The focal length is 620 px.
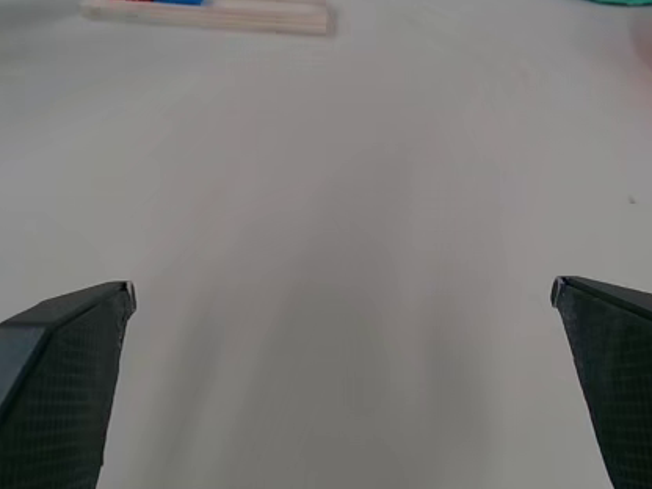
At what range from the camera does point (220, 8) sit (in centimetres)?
45.2

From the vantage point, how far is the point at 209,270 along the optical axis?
0.250 metres

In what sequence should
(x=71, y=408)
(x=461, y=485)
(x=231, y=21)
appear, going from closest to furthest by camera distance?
1. (x=71, y=408)
2. (x=461, y=485)
3. (x=231, y=21)

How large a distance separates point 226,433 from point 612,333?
138mm

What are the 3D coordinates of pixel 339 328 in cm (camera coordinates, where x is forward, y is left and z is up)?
(23.3, -0.5, -3.2)

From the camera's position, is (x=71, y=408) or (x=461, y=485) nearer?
(x=71, y=408)

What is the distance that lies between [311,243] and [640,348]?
200mm

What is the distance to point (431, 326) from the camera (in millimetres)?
237

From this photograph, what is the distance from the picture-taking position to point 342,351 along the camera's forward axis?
0.224m

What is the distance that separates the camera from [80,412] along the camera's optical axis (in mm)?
79

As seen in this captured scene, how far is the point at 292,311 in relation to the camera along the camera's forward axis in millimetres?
237

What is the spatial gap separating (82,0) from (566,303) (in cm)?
47.0

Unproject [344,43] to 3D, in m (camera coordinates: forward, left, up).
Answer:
(0.440, -0.013, 0.143)

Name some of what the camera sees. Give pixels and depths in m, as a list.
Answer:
- tray (210, 7): 0.458 m

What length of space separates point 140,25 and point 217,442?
1.134ft

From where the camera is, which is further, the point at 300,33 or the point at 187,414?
the point at 300,33

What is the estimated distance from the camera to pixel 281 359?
21.8 centimetres

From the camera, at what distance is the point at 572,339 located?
99mm
